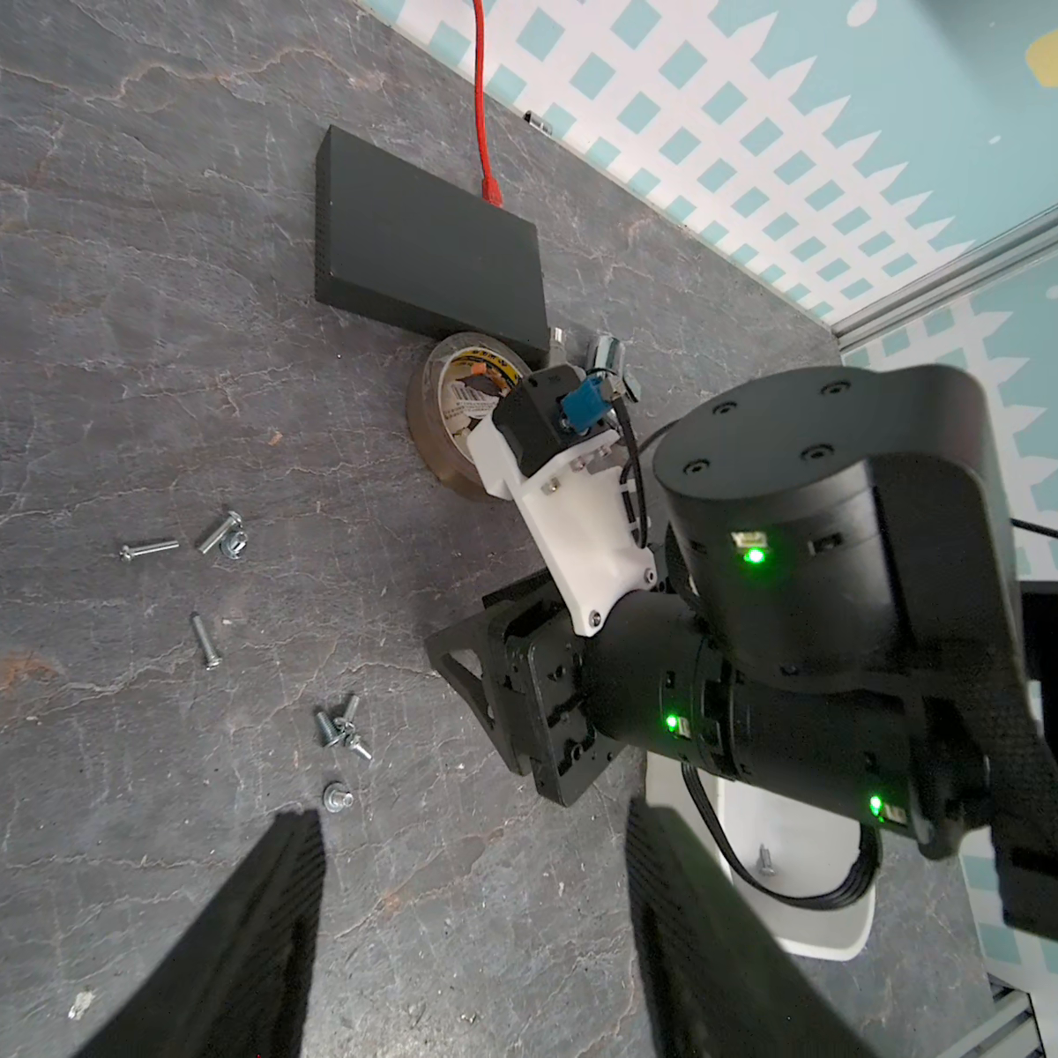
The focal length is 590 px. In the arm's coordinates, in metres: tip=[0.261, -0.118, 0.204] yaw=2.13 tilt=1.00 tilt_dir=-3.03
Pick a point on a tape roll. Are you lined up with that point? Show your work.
Tape roll: pixel (473, 368)
Where the gripper would land if it went straight down: (209, 803)
Gap right in the picture ≈ 0.119 m
Gap up in the picture ≈ 0.234 m
Picture right, in the arm's axes = (cos(yaw), sin(yaw)) = (cos(2.13), sin(2.13)) = (-0.531, 0.848)
Picture up, in the arm's axes = (-sin(yaw), cos(yaw)) = (-0.848, -0.531)
Move = gap right · picture right + gap up · picture up = 0.119 · (-0.531, 0.848) + 0.234 · (-0.848, -0.531) = (-0.262, -0.023) m
New position = tip + move = (0.261, -0.118) + (-0.262, -0.023) = (-0.001, -0.141) m
Distance to move = √((-0.262)² + (-0.023)²) = 0.263 m
Lined up (within 0.02 m)? 0.263 ≥ 0.02, so no
